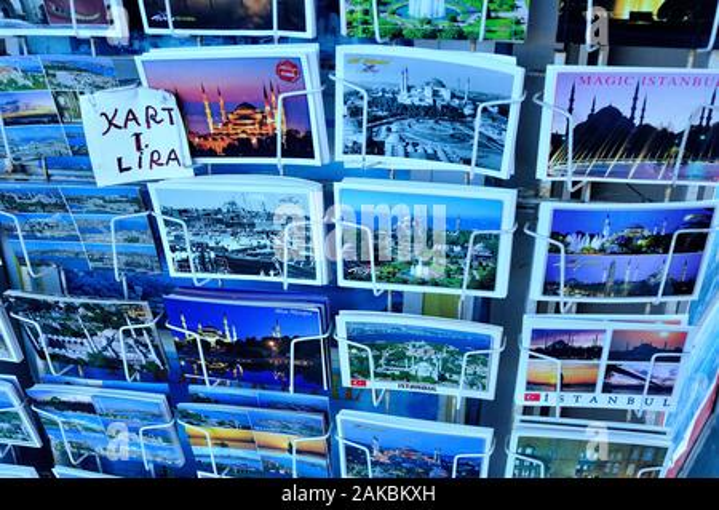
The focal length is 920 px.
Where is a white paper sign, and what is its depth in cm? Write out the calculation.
Pixel: (135, 136)
Edges: (80, 106), (192, 170)
Size in pixels = √((192 - 80)² + (170 - 106)²) = 129 px
Physical size ≈ 10.8 cm
Distance = focal length · physical size / size in pixels = 920 · 10.8 / 129 = 77.0 cm
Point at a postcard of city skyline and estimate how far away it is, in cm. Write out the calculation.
Pixel: (424, 109)
Edges: (337, 95), (512, 122)
Size in pixels = √((512 - 337)² + (122 - 95)²) = 177 px
Physical size ≈ 13.8 cm
Distance = focal length · physical size / size in pixels = 920 · 13.8 / 177 = 71.7 cm
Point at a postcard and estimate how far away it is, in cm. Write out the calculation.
Pixel: (243, 101)
Edges: (138, 67), (325, 128)
Size in pixels = √((325 - 138)² + (128 - 67)²) = 197 px
Physical size ≈ 16.0 cm
Distance = focal length · physical size / size in pixels = 920 · 16.0 / 197 = 74.7 cm
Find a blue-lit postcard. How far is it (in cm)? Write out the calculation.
Pixel: (424, 237)
Edges: (337, 227), (510, 245)
Size in pixels = √((510 - 337)² + (245 - 227)²) = 174 px
Physical size ≈ 14.4 cm
Distance = focal length · physical size / size in pixels = 920 · 14.4 / 174 = 76.1 cm
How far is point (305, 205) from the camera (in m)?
0.770
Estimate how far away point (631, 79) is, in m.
0.693
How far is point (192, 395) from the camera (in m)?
0.879
